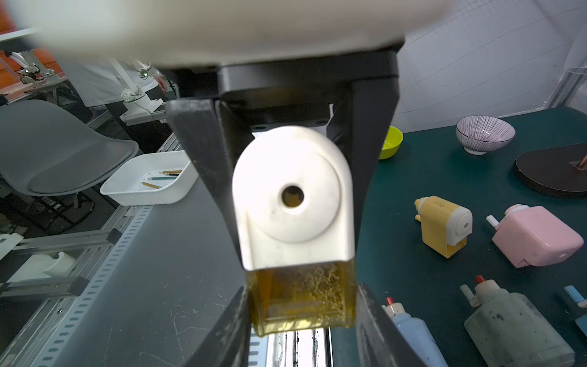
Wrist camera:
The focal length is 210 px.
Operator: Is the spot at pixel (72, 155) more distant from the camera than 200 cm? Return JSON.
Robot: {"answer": false}
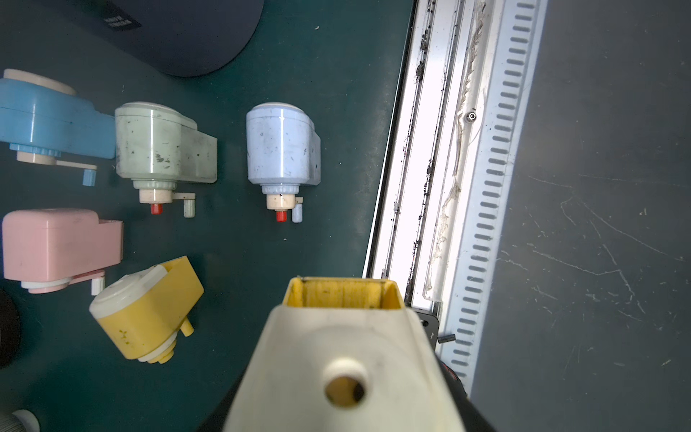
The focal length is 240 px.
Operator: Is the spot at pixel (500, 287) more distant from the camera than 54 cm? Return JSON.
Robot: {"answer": false}
